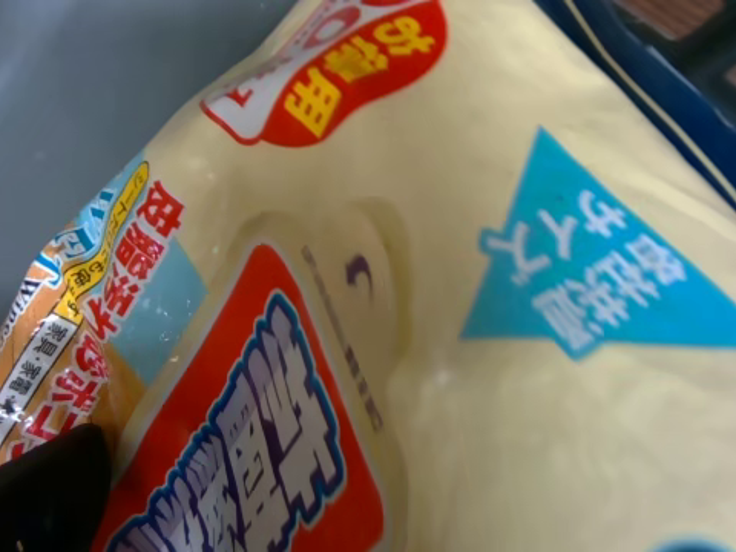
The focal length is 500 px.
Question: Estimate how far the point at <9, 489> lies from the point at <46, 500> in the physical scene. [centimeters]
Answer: 0.9 centimeters

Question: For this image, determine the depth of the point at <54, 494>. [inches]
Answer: 3.1 inches

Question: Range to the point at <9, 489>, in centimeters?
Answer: 7.0 centimeters

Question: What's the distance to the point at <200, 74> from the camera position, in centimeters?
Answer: 12.1 centimeters

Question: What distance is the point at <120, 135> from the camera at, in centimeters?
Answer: 12.2 centimeters

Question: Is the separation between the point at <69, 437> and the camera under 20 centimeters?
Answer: yes

